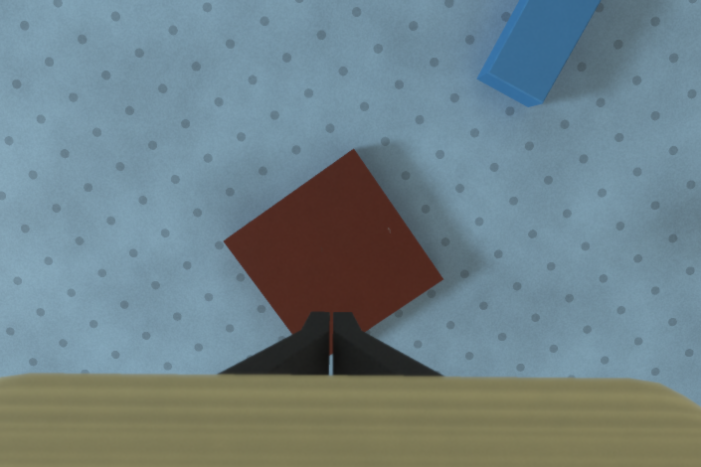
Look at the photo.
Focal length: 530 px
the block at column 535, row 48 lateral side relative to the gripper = right
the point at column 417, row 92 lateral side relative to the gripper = right
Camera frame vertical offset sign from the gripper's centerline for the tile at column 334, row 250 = up
